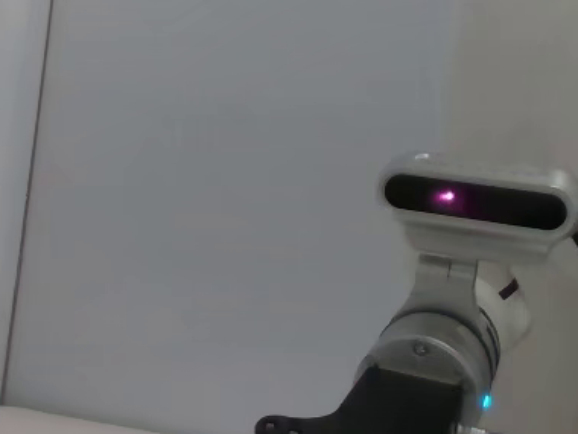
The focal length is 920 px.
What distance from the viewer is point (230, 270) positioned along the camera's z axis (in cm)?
85.2

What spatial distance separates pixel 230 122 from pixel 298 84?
0.237ft

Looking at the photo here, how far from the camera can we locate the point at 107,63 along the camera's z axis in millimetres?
864

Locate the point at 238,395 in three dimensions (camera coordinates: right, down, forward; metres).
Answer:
(-0.047, 0.162, 0.854)

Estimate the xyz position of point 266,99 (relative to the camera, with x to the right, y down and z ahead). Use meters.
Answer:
(-0.020, -0.107, 0.843)

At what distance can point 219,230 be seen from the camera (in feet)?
2.80

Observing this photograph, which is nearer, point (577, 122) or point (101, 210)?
point (101, 210)

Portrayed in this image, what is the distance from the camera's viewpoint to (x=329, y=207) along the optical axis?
83.7cm

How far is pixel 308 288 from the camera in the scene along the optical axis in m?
0.84

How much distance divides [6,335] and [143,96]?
0.26 metres

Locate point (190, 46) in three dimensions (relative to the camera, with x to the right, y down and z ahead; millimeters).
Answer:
(-91, -159, 852)

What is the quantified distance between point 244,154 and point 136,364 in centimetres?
22.0

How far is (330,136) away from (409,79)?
86mm

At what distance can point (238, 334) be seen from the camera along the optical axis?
853mm

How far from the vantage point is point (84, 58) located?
2.846 feet

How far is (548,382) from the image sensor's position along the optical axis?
5.767ft

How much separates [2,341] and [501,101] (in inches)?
49.56

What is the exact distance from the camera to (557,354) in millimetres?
1750

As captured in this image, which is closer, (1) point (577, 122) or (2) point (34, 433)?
(2) point (34, 433)

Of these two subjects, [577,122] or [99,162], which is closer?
[99,162]

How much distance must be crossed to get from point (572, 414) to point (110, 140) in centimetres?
120.4
